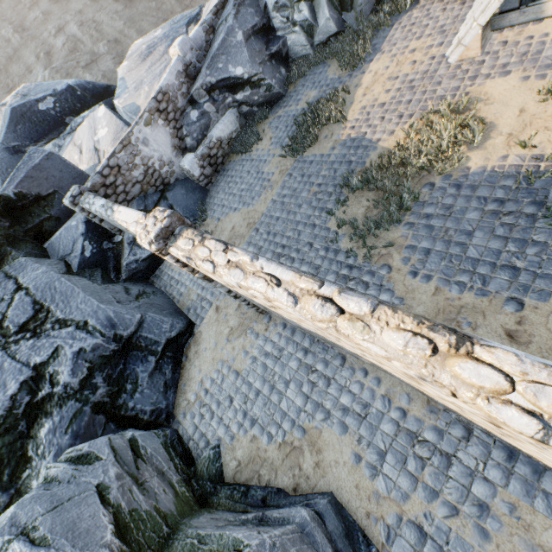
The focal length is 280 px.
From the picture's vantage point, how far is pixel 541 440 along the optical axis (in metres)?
1.47

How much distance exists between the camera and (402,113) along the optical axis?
703cm

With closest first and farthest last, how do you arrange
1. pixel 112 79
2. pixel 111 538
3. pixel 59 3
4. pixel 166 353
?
1. pixel 111 538
2. pixel 166 353
3. pixel 112 79
4. pixel 59 3

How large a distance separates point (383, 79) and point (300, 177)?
3674 millimetres

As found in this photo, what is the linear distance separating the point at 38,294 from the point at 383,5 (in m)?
13.6

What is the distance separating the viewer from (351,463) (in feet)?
14.4

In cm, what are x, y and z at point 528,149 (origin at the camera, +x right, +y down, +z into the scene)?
(458, -229, 503)

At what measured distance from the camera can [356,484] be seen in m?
4.23

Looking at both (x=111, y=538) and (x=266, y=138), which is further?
(x=266, y=138)

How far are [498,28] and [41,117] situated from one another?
1926cm

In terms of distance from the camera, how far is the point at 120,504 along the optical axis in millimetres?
3890

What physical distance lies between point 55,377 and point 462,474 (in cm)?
738

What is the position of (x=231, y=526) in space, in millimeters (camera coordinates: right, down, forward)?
(-630, 3508, 3861)

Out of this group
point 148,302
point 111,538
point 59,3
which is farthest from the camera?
point 59,3

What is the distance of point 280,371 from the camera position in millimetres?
5739

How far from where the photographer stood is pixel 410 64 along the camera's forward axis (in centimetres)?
767

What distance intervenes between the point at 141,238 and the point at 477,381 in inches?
178

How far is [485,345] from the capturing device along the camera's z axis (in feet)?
5.66

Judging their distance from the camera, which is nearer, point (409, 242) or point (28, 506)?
point (28, 506)

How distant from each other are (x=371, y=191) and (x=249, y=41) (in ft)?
26.3

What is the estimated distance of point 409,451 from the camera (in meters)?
4.07

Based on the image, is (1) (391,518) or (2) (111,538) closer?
(2) (111,538)

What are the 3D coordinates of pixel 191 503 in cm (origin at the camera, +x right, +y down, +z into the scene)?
(-143, 385, 467)
